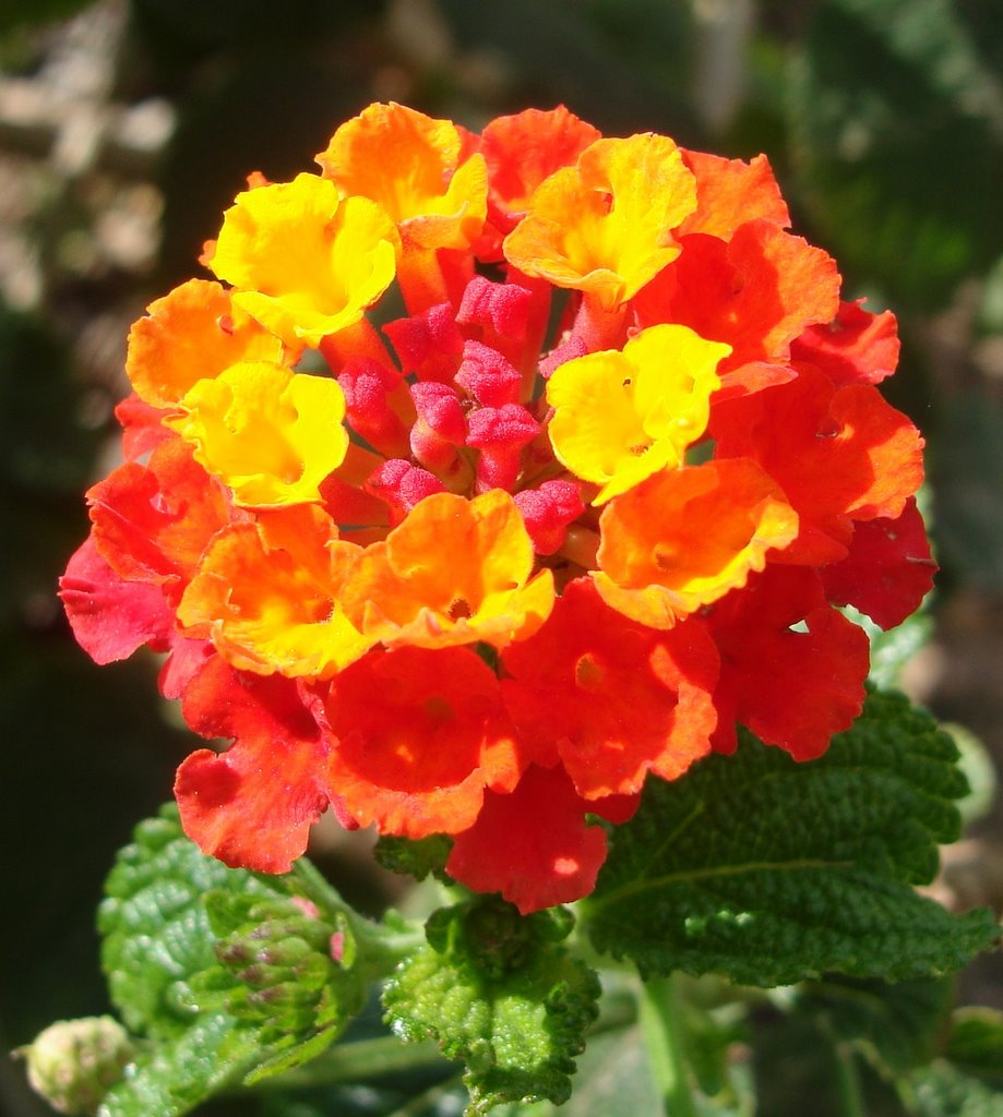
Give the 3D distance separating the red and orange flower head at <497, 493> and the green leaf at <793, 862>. It's about 2.6 centimetres.
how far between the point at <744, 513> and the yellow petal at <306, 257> I'd say 2.3 centimetres.
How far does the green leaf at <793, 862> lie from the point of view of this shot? I'd estimate 9.9 centimetres.
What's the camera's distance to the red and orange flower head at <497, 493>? 8.5 centimetres, roughly.
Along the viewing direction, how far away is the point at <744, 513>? 8.6 centimetres or so.
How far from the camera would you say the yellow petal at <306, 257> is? I'd estimate 9.3 centimetres.
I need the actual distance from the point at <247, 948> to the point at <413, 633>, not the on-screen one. Roughly 2.2 centimetres in a straight line.
